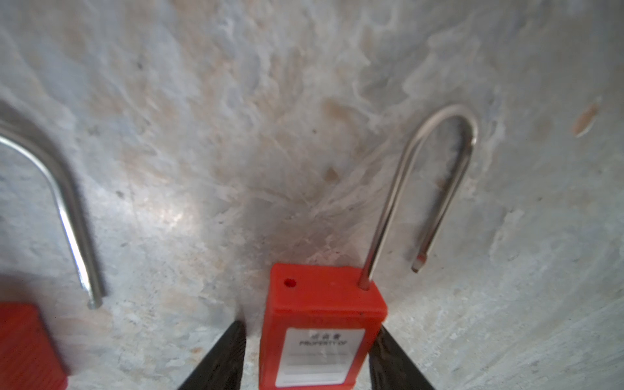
The spot at (404,285) sits deeper in the scene than the spot at (353,157), by 0.030 m.
The camera is separated from the spot at (448,149) by 0.071 m.
The estimated depth of the red padlock near (320,324) from the camera is 0.069 m.
The distance from the camera to the spot at (195,201) comes out to 0.067 m.
The depth of the spot at (372,293) is 0.076 m.
From the spot at (448,149) to the spot at (195,201) it is 0.082 m.
In camera coordinates, the spot at (443,123) has a depth of 0.067 m.
The distance from the camera to the spot at (457,222) comes out to 0.086 m.
